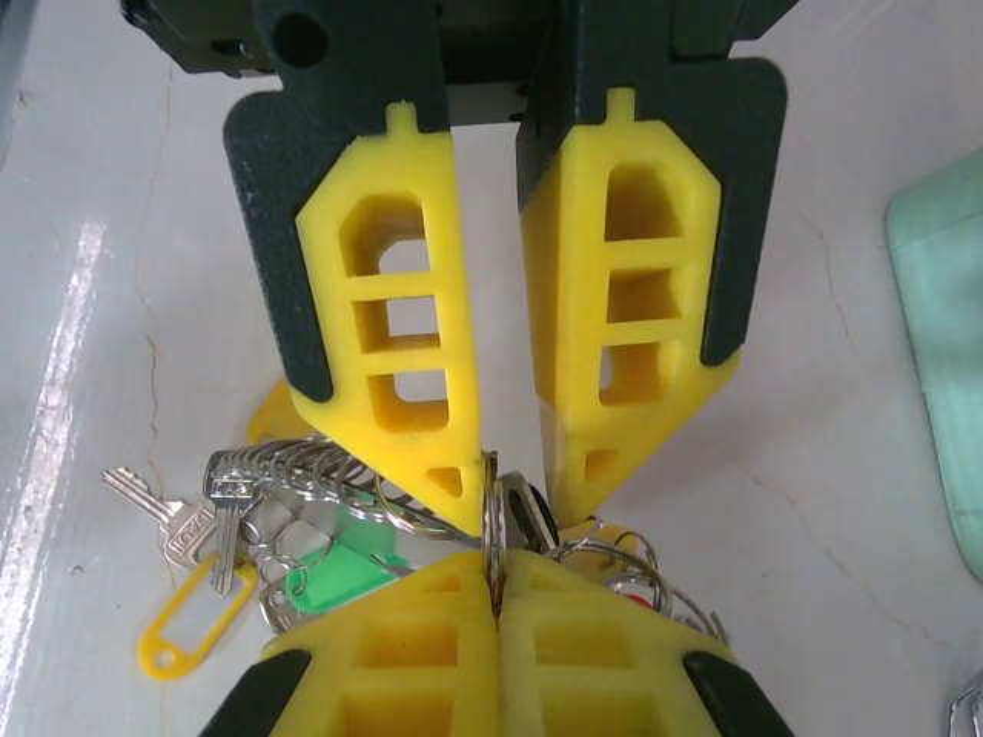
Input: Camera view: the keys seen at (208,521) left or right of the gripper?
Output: Left, judging by the image.
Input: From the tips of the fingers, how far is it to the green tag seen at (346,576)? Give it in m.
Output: That's about 0.156 m.
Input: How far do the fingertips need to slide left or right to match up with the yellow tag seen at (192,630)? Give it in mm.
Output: My estimate is 110 mm to the left.
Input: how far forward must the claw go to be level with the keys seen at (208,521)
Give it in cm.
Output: Roughly 10.7 cm ahead of the tips.
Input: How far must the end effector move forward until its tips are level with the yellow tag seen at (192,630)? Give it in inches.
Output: 3.2 in along the approach axis.
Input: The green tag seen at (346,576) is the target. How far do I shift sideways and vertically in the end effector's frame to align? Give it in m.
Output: Shift 0.057 m to the left and 0.104 m down.
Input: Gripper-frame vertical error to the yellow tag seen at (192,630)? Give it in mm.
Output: Move the gripper 111 mm down.
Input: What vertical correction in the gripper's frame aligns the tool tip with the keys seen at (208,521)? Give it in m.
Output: The gripper's vertical error to the keys seen at (208,521), expressed in its own frame, is 0.082 m down.
